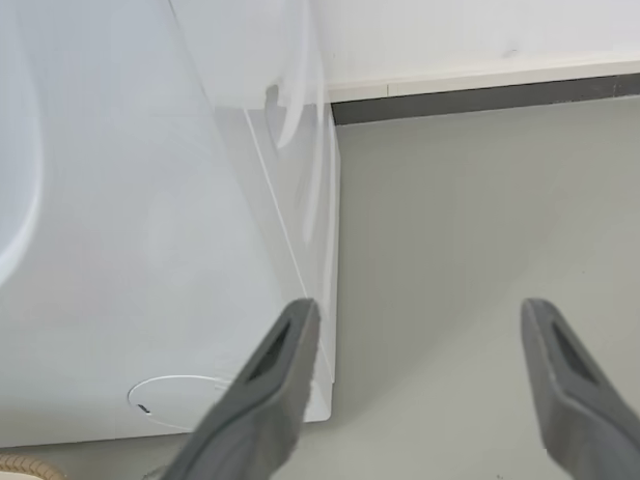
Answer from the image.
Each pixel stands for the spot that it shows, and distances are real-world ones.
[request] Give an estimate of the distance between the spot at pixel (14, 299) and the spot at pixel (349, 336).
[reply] 34.7 centimeters
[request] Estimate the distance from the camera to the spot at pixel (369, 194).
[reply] 81.2 centimeters
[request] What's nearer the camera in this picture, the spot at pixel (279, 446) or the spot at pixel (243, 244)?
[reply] the spot at pixel (279, 446)
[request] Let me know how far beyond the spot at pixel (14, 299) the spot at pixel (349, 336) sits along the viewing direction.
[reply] 23.9 centimeters
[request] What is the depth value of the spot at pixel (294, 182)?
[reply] 46.6 centimeters
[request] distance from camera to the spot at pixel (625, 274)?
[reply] 59.9 centimeters
